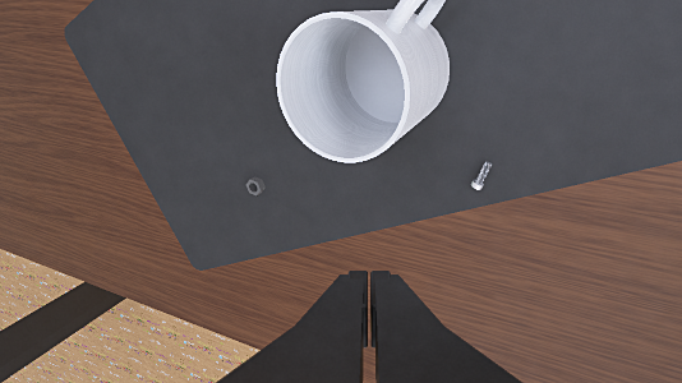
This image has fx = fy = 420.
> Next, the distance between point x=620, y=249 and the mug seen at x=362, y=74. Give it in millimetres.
about 239 mm
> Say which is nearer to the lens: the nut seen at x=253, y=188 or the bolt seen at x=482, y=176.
the bolt
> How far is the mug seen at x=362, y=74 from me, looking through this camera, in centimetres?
about 33.7 cm
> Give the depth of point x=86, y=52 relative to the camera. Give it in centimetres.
about 47.9 cm
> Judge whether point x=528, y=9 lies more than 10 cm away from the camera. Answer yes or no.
yes
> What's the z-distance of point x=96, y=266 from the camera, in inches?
about 25.6 in
